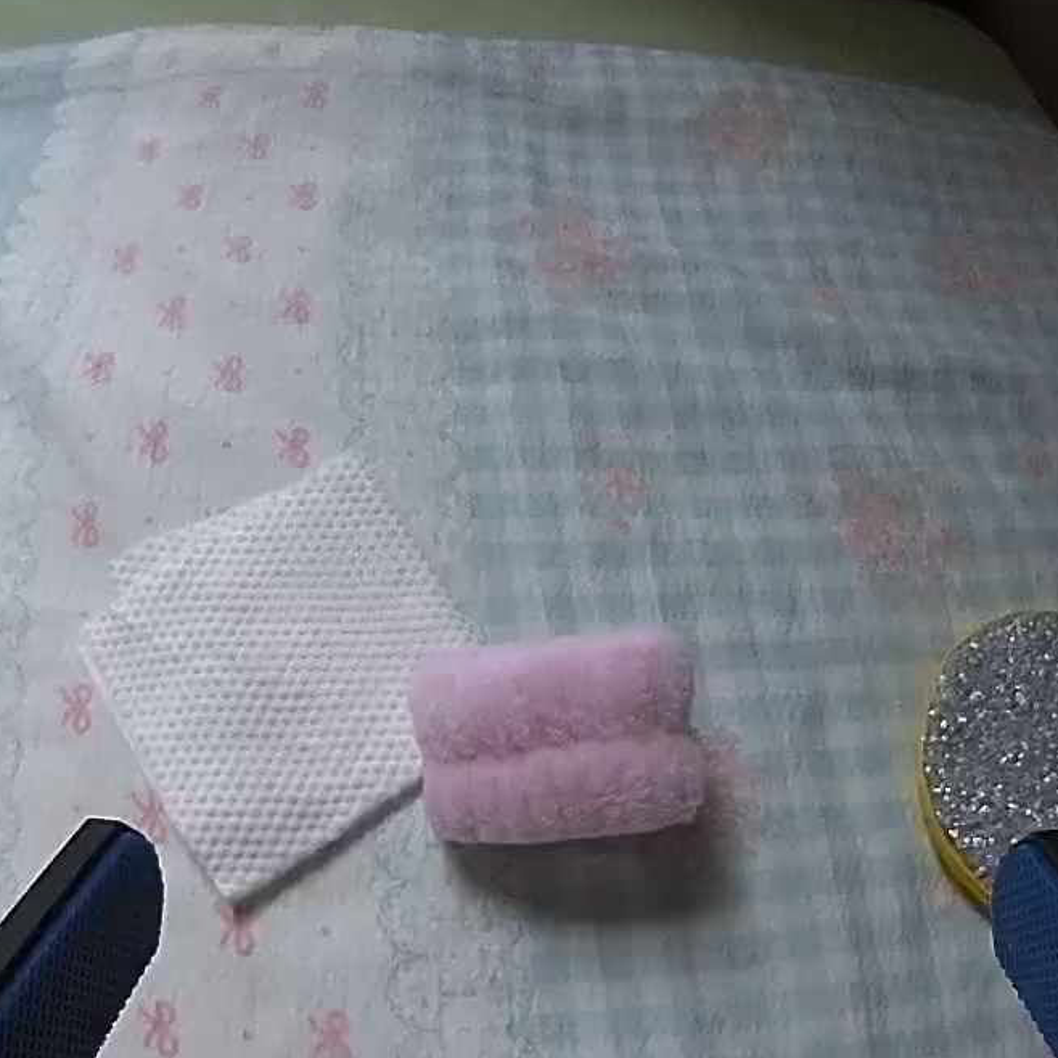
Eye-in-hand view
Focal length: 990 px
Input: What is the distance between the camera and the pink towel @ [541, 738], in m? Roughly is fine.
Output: Approximately 0.24 m
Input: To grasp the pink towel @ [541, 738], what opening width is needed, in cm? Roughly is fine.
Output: Approximately 7 cm
